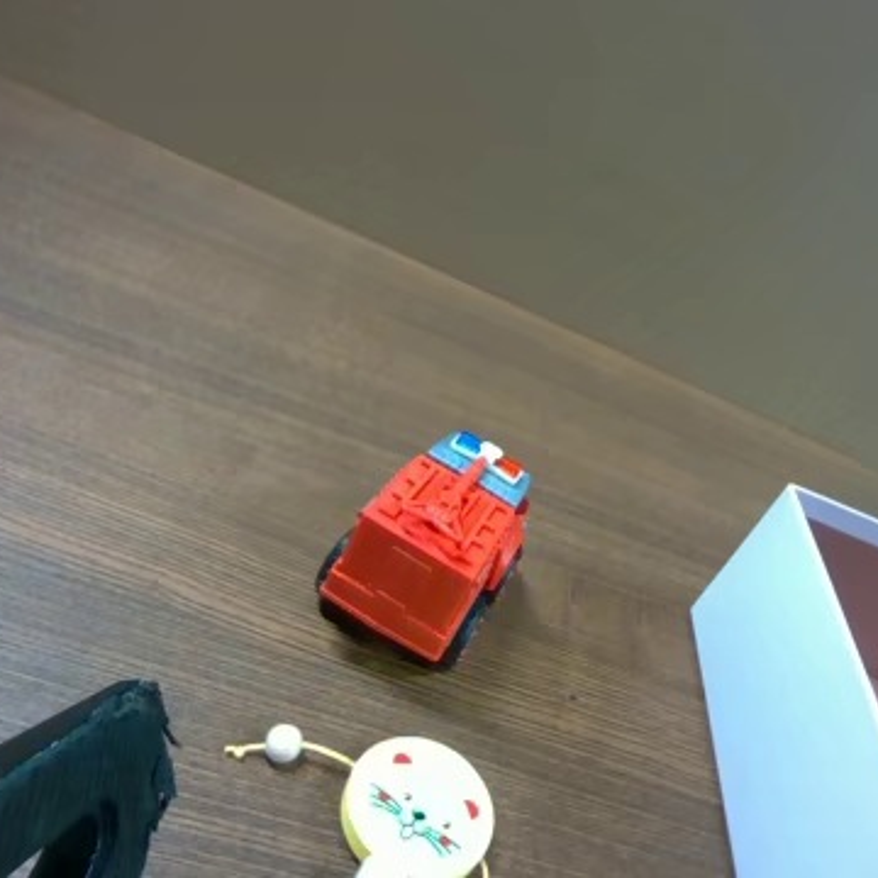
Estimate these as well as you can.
**Give me the in-plane correction for aiming the gripper at the small round yellow toy.**
4.3 centimetres to the left and 14.5 centimetres down

**how much left or right till im lined up with the red toy truck**
4.4 centimetres to the left

**The small round yellow toy: still ahead of the fingertips after they advance 20 centimetres in the direction they face? Yes or no?**
No

**Question for the scene: gripper goes 8 centimetres ahead in its facing direction — is the red toy truck still beyond it? Yes or no?**
Yes

